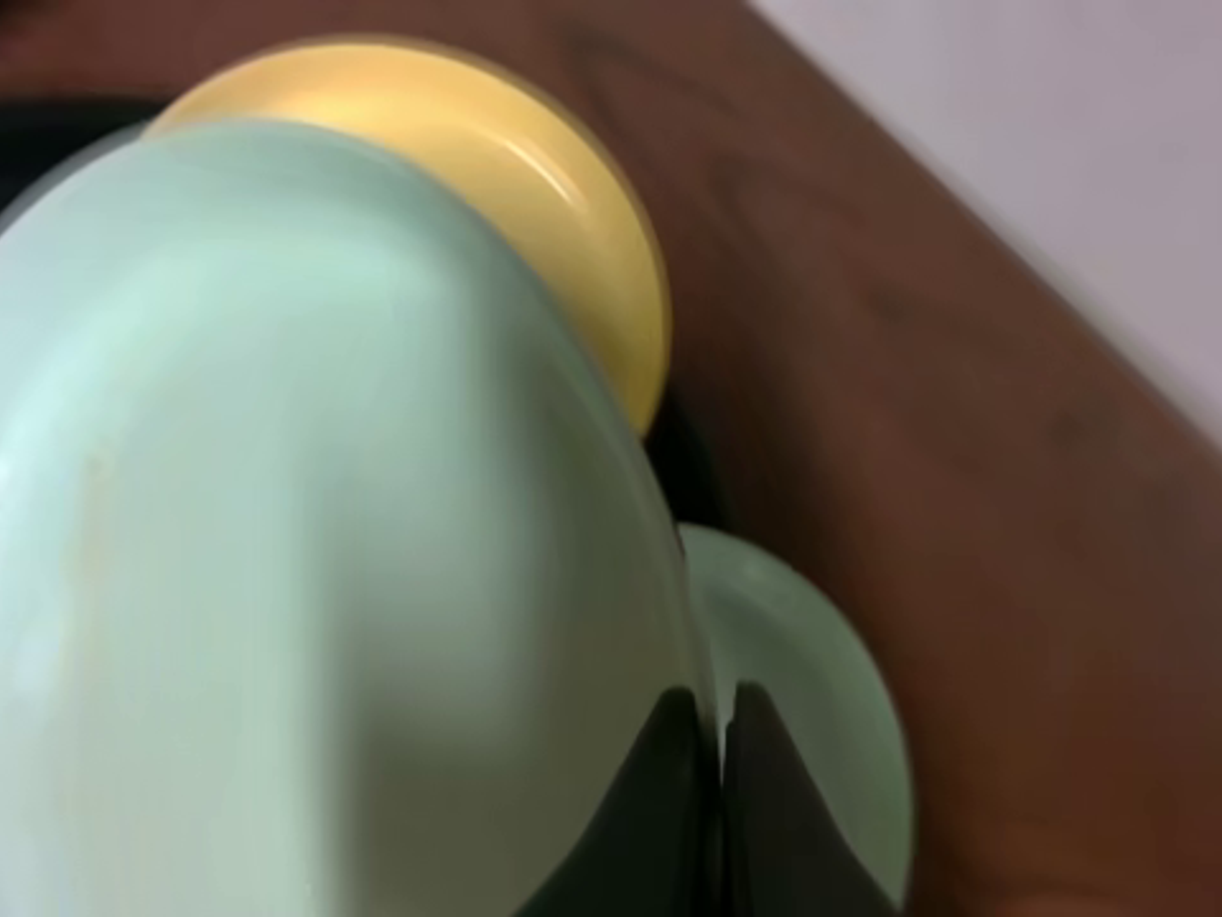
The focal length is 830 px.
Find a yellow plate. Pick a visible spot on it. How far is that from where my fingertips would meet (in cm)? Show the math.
Where the fingertips would meet: pixel (701, 758), depth ≈ 9.5 cm
Yellow plate: pixel (413, 98), depth ≈ 28.9 cm
Forward = object depth − fingertip depth = 28.9 − 9.5 = 19.4 cm
Right of the fingertips ≈ -10.1 cm
Down from the fingertips ≈ -16.0 cm
Straight-line distance = √(forward² + right² + down²) = √(19.4² + (-10.1)² + (-16.0)²) = 27.1 cm
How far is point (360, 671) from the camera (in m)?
0.124
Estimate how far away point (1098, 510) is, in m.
0.444
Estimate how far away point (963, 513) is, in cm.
40.7
